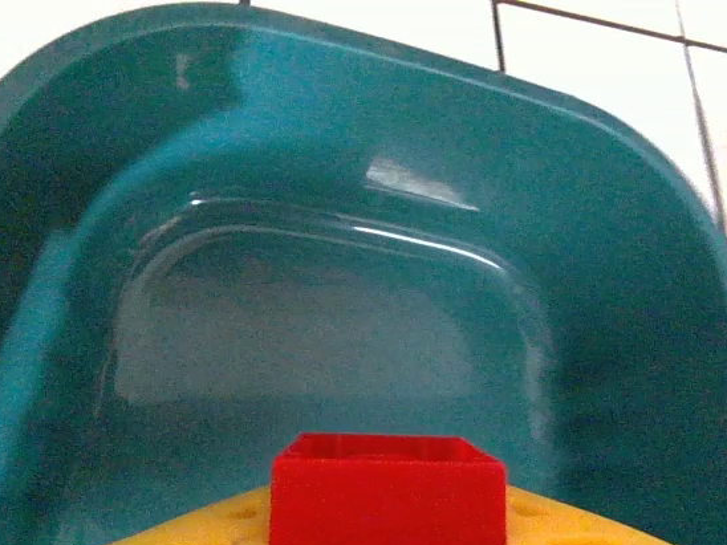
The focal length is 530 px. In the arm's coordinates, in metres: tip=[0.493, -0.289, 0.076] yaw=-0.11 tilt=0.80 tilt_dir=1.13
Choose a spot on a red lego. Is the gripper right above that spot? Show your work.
Red lego: at (388, 531)
Spot straight below the gripper: (309, 498)
Gap right in the image ~ -0.009 m (measured in the arm's xy plane; from this camera angle, the point appears right of the landing spot)
Gap up in the image ~ 0.000 m
Image right, in the arm's axes = (cos(yaw), sin(yaw)) = (cos(-0.11), sin(-0.11)) = (0.994, -0.110)
Image up, in the arm's axes = (-sin(yaw), cos(yaw)) = (0.110, 0.994)
Move = gap right * image right + gap up * image up = -0.009 * (0.994, -0.110) + 0.000 * (0.110, 0.994) = (-0.009, 0.001) m
Target = tip + move = (0.493, -0.289) + (-0.009, 0.001) = (0.484, -0.288) m
Length of the move = sqrt((-0.009)**2 + 0.001**2) = 0.009 m
Lined up (within 0.02 m)? 0.009 < 0.02, so yes
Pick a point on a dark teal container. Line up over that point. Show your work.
Dark teal container: at (341, 305)
Spot straight below the gripper: (309, 498)
Gap right in the image ~ 0.008 m
Gap up in the image ~ 0.055 m
Image right, in the arm's axes = (cos(yaw), sin(yaw)) = (cos(-0.11), sin(-0.11)) = (0.994, -0.110)
Image up, in the arm's axes = (-sin(yaw), cos(yaw)) = (0.110, 0.994)
Move = gap right * image right + gap up * image up = 0.008 * (0.994, -0.110) + 0.055 * (0.110, 0.994) = (0.014, 0.054) m
Target = tip + move = (0.493, -0.289) + (0.014, 0.054) = (0.507, -0.235) m
Length of the move = sqrt(0.014**2 + 0.054**2) = 0.056 m
Lined up before the move (within 0.02 m)? 0.056 >= 0.02, so no
